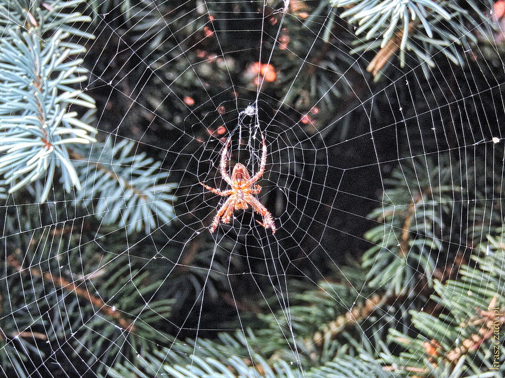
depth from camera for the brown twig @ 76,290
21 centimetres

